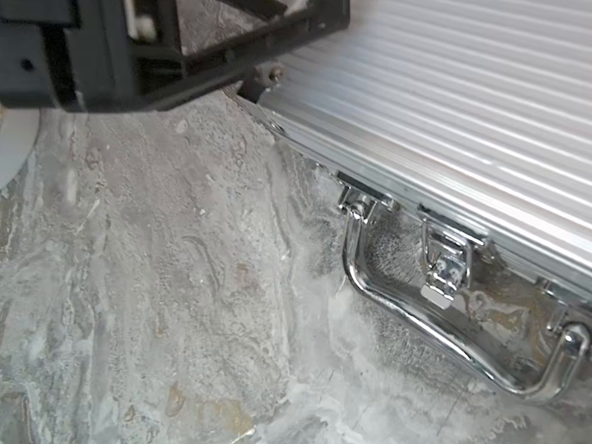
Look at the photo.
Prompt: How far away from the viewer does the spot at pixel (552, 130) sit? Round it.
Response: 10 centimetres.

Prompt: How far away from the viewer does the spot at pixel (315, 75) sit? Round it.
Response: 16 centimetres.

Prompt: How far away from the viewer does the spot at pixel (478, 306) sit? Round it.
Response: 16 centimetres.

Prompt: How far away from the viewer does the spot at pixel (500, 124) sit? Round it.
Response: 11 centimetres.

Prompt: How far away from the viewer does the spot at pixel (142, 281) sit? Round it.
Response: 29 centimetres.

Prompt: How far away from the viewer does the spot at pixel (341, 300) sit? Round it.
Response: 20 centimetres.

